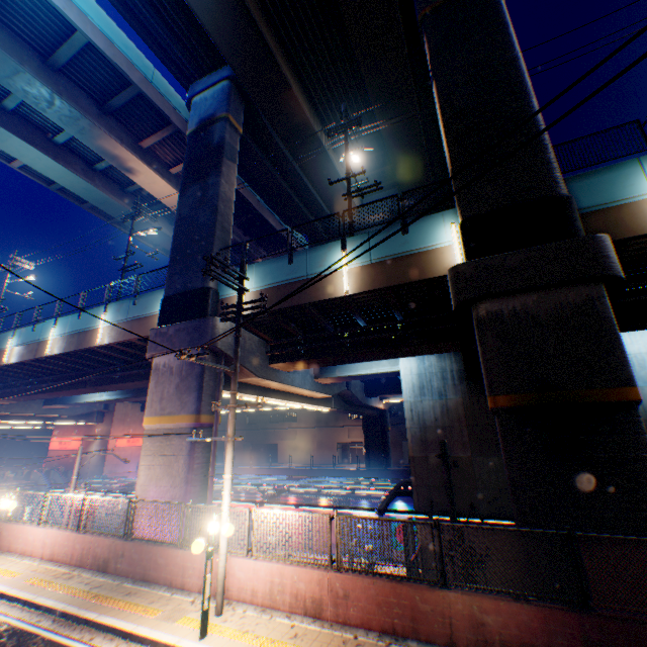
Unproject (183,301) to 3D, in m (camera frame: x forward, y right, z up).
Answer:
(15.39, -6.66, 1.03)

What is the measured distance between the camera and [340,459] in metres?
53.5

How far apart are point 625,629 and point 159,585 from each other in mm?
11189

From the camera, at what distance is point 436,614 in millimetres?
6789

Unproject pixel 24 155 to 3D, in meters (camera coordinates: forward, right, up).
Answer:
(22.50, -20.78, 11.71)

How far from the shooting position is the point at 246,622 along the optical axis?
303 inches

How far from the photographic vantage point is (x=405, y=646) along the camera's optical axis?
21.9 ft

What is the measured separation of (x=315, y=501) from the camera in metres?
31.2

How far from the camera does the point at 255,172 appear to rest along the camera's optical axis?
24.6 metres

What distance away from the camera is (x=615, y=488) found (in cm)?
741

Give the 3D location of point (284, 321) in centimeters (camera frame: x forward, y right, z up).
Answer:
(1524, -183, 7)

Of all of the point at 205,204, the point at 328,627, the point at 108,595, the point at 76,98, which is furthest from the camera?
the point at 76,98

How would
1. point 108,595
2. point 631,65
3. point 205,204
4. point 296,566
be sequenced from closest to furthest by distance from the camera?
1. point 631,65
2. point 296,566
3. point 108,595
4. point 205,204

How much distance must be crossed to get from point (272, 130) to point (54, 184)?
65.5ft

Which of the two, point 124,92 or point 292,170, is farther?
point 292,170

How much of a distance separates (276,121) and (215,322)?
1565cm

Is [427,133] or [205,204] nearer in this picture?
[205,204]

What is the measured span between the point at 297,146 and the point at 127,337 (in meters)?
17.4

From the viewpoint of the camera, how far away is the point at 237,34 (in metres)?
17.1

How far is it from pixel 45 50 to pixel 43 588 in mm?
25542

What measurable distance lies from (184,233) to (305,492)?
26.8 metres

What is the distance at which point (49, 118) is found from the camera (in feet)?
71.1

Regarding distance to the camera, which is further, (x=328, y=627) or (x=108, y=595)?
(x=108, y=595)
